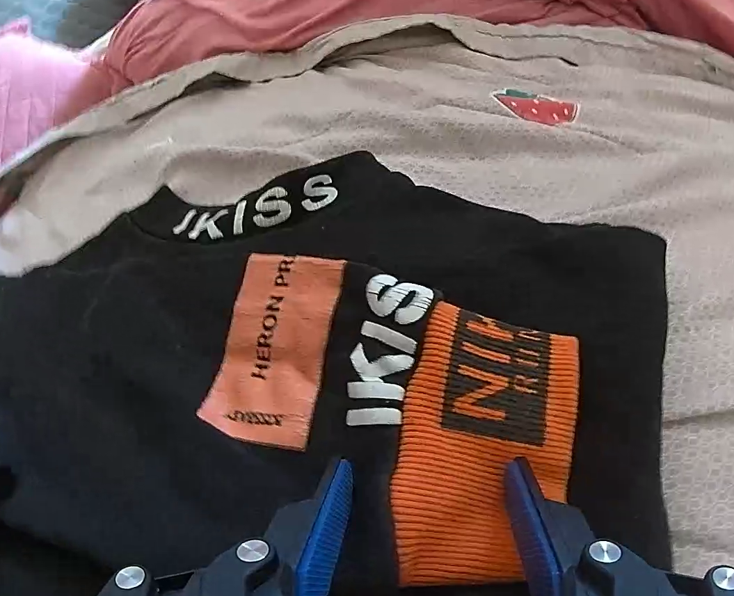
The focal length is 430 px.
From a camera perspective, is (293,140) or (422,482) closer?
(422,482)

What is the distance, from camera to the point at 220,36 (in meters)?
0.40

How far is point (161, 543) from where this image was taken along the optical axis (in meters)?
0.10

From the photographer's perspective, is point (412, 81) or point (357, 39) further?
point (357, 39)

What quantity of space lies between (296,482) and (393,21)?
39.8 centimetres

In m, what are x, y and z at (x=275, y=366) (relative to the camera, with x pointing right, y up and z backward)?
(-0.031, -0.022, -0.140)

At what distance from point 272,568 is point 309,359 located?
0.251ft

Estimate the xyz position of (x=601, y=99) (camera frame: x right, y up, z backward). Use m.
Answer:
(0.168, 0.160, -0.265)

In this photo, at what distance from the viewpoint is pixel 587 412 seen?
11.1 centimetres

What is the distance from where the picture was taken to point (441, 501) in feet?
0.32

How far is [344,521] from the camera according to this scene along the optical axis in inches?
3.69

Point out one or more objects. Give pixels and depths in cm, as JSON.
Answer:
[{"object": "orange ribbed cuff", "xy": [490, 435], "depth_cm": 10.7}]

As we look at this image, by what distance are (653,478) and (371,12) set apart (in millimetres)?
464

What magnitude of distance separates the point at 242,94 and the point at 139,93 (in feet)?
0.44

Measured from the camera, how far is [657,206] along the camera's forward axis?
18.3 centimetres

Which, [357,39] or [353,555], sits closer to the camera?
[353,555]

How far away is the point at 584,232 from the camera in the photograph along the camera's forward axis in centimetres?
15.7

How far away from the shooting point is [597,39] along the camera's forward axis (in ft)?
1.02
